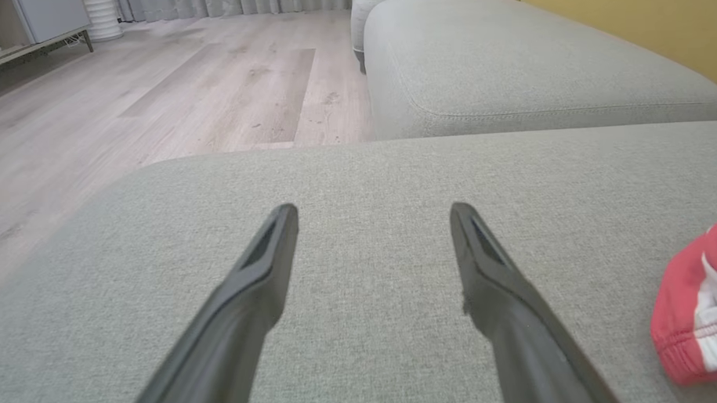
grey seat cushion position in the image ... (382, 358)
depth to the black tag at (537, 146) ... not found
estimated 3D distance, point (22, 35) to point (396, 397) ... 269.2 cm
